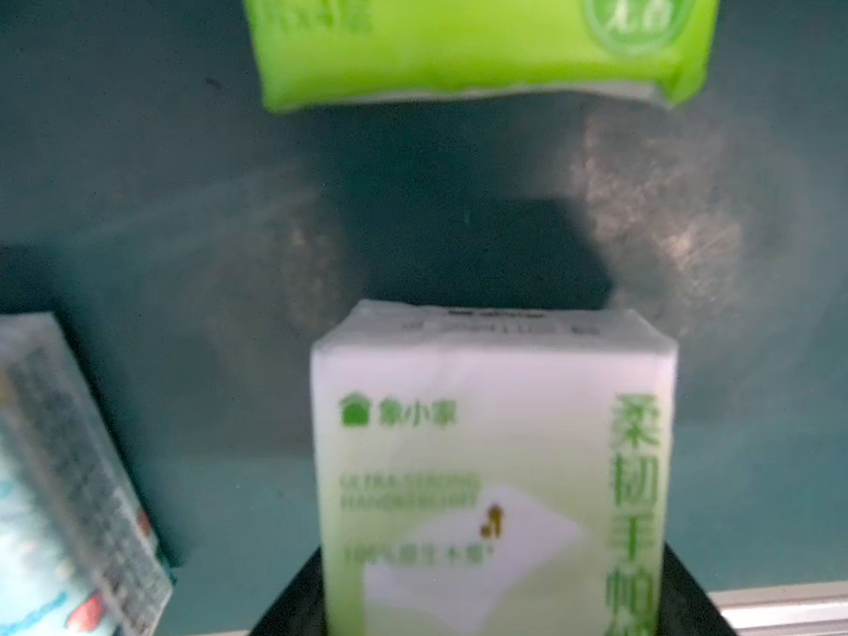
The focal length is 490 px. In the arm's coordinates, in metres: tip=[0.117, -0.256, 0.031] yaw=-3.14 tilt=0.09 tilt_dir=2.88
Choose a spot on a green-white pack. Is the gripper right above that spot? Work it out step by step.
Green-white pack: pixel (494, 488)
Going straight down, the gripper lands at: (490, 445)
Offset right in the image ≈ -0.002 m
Offset up in the image ≈ 0.032 m (as if seen from straight overhead; perspective puts the point's pixel below the landing spot)
Image right, in the arm's axes = (cos(yaw), sin(yaw)) = (cos(-3.14), sin(-3.14)) = (-1.000, -0.002)
Image up, in the arm's axes = (-sin(yaw), cos(yaw)) = (0.002, -1.000)
Move = offset right × image right + offset up × image up = -0.002 × (-1.000, -0.002) + 0.032 × (0.002, -1.000) = (0.002, -0.032) m
Target = tip + move = (0.117, -0.256) + (0.002, -0.032) = (0.119, -0.288) m
Distance to move = √(0.002² + (-0.032)²) = 0.032 m
Lined up (within 0.02 m)? 0.032 ≥ 0.02, so no
